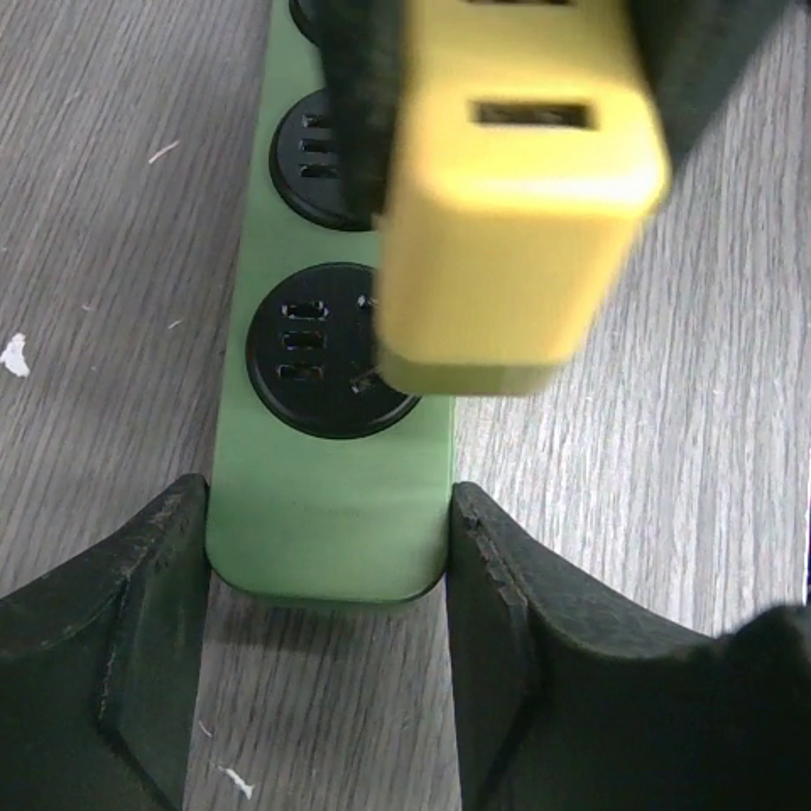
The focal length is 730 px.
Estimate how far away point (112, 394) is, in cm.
16.8
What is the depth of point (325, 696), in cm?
15.2
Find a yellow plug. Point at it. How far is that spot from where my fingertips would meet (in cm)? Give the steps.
Where the fingertips would meet: at (321, 498), depth ≈ 14.9 cm
Yellow plug: at (531, 159), depth ≈ 6.8 cm
Forward = object depth − fingertip depth = 6.8 − 14.9 = -8.1 cm
Right of the fingertips ≈ 2.1 cm
Down from the fingertips ≈ -4.1 cm
Total distance = √(forward² + right² + down²) = √((-8.1)² + 2.1² + (-4.1)²) = 9.3 cm
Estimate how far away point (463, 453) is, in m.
0.170
